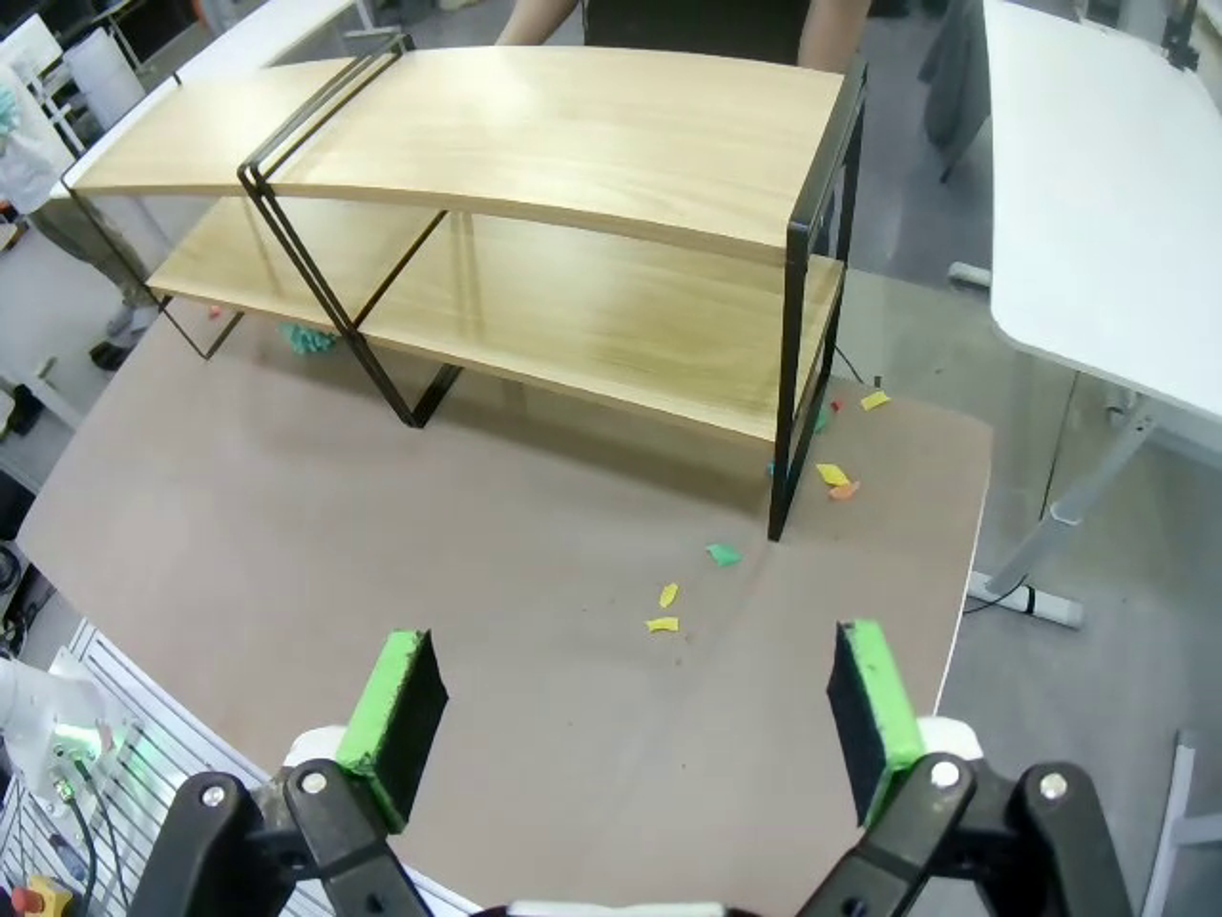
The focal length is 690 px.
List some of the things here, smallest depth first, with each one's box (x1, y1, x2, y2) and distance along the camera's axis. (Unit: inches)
teal scrubbing sponge: [827, 621, 924, 825], 4.0 in
teal scrubbing sponge: [336, 630, 449, 833], 4.1 in
wooden two-tier shelf: [74, 48, 865, 541], 14.1 in
green paper scrap: [706, 543, 743, 567], 24.3 in
yellow paper scrap: [817, 464, 850, 487], 25.1 in
white table: [972, 0, 1222, 627], 29.3 in
teal scrubbing sponge: [281, 325, 338, 355], 32.2 in
white table: [65, 0, 365, 187], 62.5 in

